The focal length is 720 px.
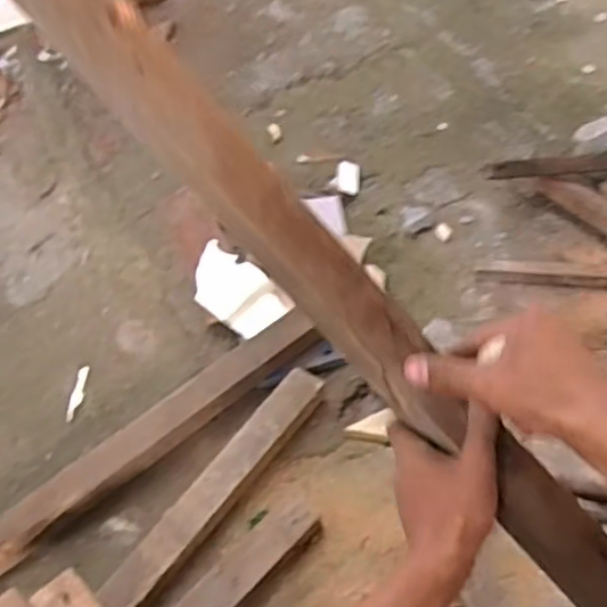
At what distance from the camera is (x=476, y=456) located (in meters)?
0.463

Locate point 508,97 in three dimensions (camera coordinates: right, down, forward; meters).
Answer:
(0.444, -0.442, 1.554)

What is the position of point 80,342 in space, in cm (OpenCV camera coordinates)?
(-37.1, 6.9, 127.1)

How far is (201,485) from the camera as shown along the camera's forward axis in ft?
3.360

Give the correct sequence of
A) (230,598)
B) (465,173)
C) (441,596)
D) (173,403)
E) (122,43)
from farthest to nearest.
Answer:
(465,173)
(173,403)
(230,598)
(122,43)
(441,596)

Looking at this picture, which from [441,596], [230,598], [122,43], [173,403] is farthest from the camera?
[173,403]

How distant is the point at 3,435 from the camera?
3.843 feet

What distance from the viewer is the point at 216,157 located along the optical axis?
0.497 m

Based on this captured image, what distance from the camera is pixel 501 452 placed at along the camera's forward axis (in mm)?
484

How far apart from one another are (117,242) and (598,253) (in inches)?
34.89

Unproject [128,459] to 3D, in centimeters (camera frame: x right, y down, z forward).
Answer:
(-24.7, 22.5, 105.6)

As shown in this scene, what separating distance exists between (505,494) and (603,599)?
0.105 m

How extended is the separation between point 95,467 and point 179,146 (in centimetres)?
66.2

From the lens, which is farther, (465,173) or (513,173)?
(465,173)

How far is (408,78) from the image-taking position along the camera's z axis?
1673mm

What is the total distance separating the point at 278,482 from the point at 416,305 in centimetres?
39.7

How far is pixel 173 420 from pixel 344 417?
0.832ft

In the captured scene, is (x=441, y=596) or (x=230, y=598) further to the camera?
(x=230, y=598)

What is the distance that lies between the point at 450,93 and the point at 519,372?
4.243 feet

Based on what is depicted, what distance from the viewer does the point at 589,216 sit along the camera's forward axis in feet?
4.102

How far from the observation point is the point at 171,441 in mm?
1073

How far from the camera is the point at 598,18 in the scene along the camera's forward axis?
66.33 inches

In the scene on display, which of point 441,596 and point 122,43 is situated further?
point 122,43
